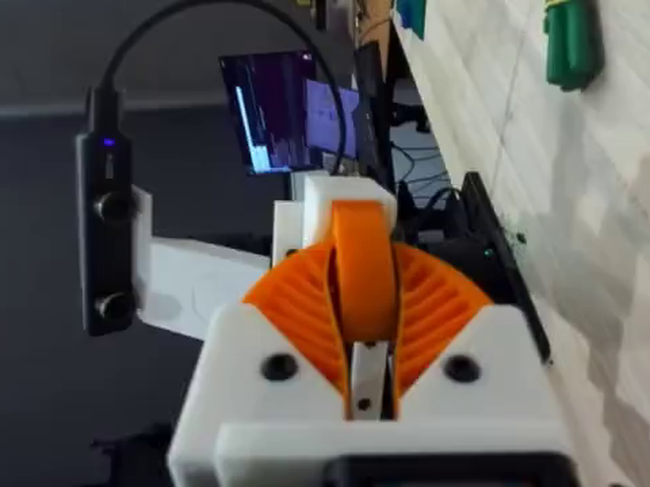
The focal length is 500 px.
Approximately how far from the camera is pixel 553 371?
0.36m

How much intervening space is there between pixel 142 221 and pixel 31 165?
250.2cm

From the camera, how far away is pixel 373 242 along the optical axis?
15.2 cm

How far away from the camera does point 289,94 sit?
7.357ft

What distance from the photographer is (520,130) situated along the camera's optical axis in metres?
0.37

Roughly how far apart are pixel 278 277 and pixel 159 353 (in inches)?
77.38

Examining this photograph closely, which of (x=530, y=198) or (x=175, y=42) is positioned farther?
(x=175, y=42)

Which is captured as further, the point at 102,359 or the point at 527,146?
the point at 102,359

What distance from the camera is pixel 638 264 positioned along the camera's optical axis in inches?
9.84

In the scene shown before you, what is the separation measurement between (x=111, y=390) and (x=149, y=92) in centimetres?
166.0

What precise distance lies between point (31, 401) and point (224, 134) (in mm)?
1544

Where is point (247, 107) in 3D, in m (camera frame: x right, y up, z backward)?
(-0.350, 0.617, -2.261)

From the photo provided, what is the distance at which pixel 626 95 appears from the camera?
24.6 centimetres

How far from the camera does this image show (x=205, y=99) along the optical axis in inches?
109.89

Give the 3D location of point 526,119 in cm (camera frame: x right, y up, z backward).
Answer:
(15.1, 9.3, -36.0)

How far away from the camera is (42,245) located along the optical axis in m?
2.22

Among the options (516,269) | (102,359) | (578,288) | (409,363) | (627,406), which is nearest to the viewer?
(409,363)

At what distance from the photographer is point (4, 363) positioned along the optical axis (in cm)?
192.6

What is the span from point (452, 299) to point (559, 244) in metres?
0.23

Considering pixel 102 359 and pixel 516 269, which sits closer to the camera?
pixel 516 269

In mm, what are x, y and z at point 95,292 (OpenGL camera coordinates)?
(-137, -30, -306)

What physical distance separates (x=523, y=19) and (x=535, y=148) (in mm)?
94

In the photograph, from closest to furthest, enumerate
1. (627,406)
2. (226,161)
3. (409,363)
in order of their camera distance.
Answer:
1. (409,363)
2. (627,406)
3. (226,161)
